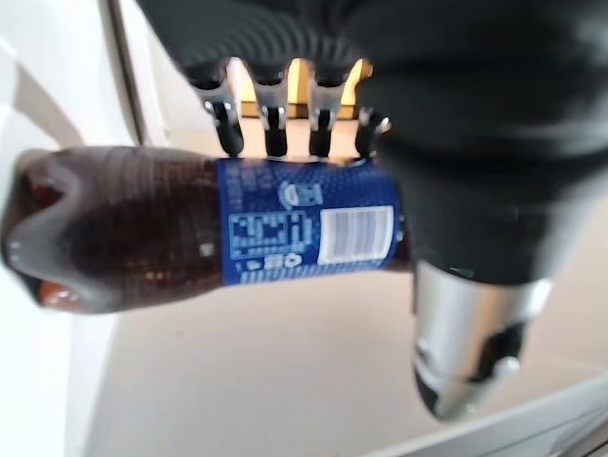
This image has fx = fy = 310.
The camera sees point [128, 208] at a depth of 11.1 cm.
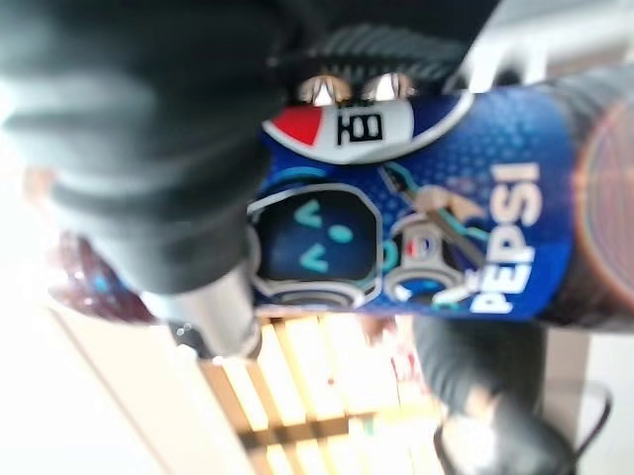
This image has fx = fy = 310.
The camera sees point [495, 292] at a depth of 8.4 cm.
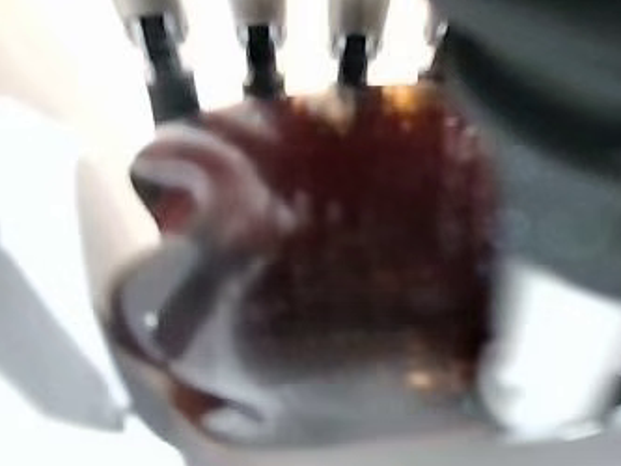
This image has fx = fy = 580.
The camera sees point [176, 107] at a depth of 15.7 cm.
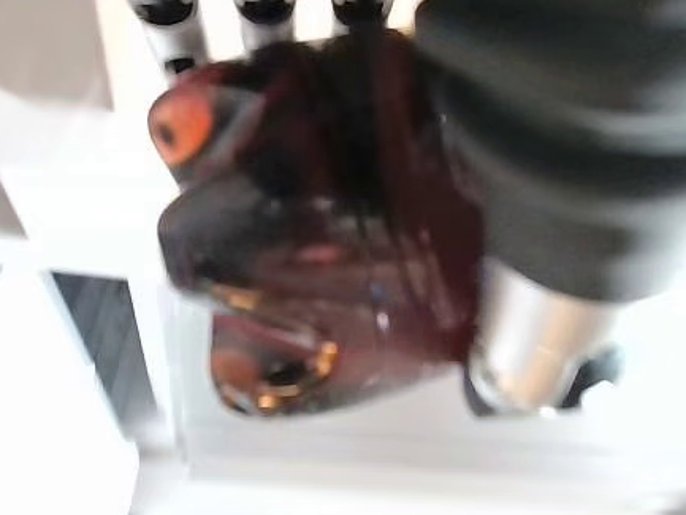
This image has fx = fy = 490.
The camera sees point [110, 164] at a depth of 16.5 cm.
